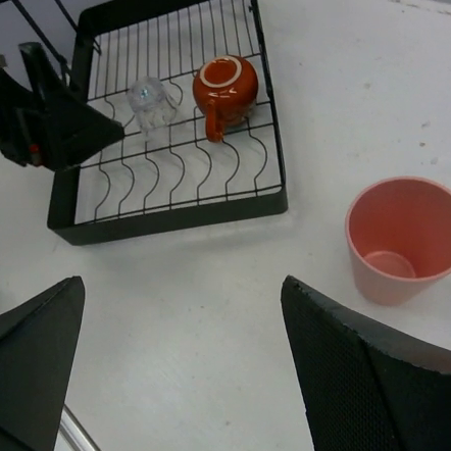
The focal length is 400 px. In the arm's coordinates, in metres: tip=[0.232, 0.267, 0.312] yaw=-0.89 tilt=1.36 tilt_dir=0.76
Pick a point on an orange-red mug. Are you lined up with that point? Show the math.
Orange-red mug: pixel (227, 86)
Spot straight below the gripper: (276, 376)
Offset right in the image ≈ -0.016 m
Offset up in the image ≈ 0.314 m
Image right, in the arm's axes = (cos(yaw), sin(yaw)) = (cos(-0.89), sin(-0.89)) = (0.629, -0.777)
Image up, in the arm's axes = (-sin(yaw), cos(yaw)) = (0.777, 0.629)
Move = offset right × image right + offset up × image up = -0.016 × (0.629, -0.777) + 0.314 × (0.777, 0.629) = (0.234, 0.210) m
Goal = tip + move = (0.232, 0.267) + (0.234, 0.210) = (0.466, 0.477) m
Distance to move = √(0.234² + 0.210²) = 0.314 m
Lined up (within 0.02 m)? 0.314 ≥ 0.02, so no
